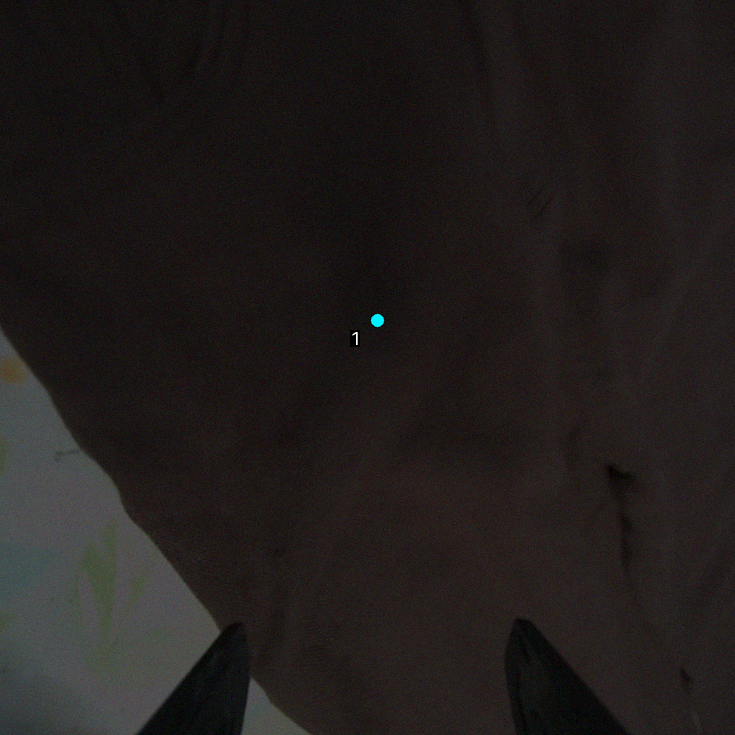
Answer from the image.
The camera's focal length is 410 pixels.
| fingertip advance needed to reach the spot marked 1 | 8.7 cm |
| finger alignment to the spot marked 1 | right: 0.2 cm, up: 4.3 cm |
